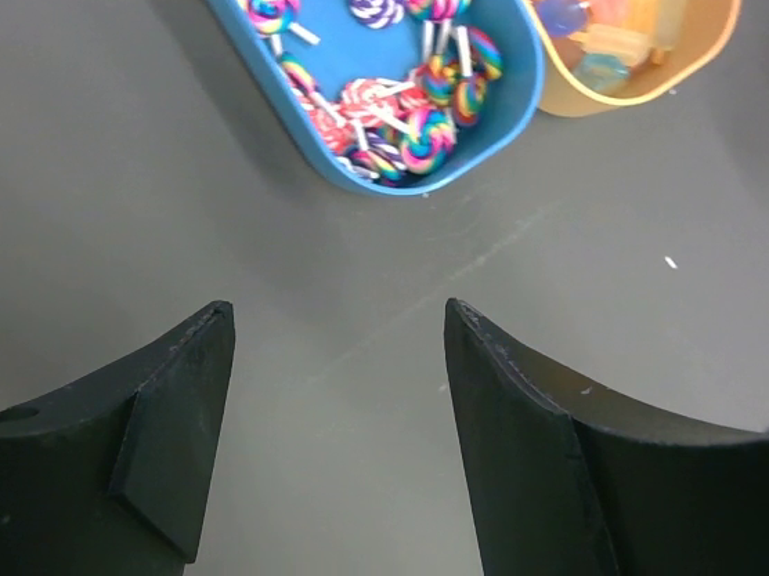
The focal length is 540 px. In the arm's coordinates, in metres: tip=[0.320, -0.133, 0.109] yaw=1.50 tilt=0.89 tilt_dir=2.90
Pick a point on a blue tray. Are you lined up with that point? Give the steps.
Blue tray: at (351, 50)
Where the gripper would land if lowered straight down: (295, 288)
Error right in the image ~ 0.024 m
Error up in the image ~ 0.106 m
Image right, in the arm's axes = (cos(yaw), sin(yaw)) = (cos(1.50), sin(1.50)) = (0.071, 0.997)
Image up, in the arm's axes = (-sin(yaw), cos(yaw)) = (-0.997, 0.071)
Move = error right * image right + error up * image up = 0.024 * (0.071, 0.997) + 0.106 * (-0.997, 0.071) = (-0.104, 0.031) m
Target = tip + move = (0.320, -0.133) + (-0.104, 0.031) = (0.216, -0.102) m
Length of the move = sqrt((-0.104)**2 + 0.031**2) = 0.109 m
Lined up (within 0.02 m)? 0.109 >= 0.02, so no
